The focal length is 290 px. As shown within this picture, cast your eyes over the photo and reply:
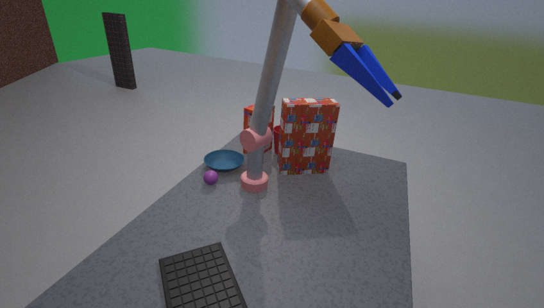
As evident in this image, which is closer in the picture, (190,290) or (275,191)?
(190,290)

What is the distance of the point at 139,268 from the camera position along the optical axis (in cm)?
58.6

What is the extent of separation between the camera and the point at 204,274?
1.847 feet

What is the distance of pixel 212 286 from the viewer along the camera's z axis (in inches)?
21.47

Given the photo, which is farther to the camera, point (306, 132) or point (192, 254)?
point (306, 132)

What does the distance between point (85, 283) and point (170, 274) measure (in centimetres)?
15.7

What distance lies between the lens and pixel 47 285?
4.142ft

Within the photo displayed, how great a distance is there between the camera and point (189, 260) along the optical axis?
59.1 centimetres

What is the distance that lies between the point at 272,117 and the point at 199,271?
582mm

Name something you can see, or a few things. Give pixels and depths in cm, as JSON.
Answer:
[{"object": "ball", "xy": [210, 177], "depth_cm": 82.8}, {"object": "bowl", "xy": [224, 160], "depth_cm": 97.3}, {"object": "box", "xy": [306, 135], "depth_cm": 86.9}]

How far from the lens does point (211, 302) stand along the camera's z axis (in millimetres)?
514

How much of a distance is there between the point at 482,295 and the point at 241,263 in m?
1.354

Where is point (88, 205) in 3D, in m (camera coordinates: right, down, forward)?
(-1.096, 0.304, 1.736)

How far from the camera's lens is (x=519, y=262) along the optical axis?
61.23 inches

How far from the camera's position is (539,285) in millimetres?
1428

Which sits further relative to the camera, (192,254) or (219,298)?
(192,254)

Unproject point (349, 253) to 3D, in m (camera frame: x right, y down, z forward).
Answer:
(0.176, 0.224, 0.657)

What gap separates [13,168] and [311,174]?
2.204 meters
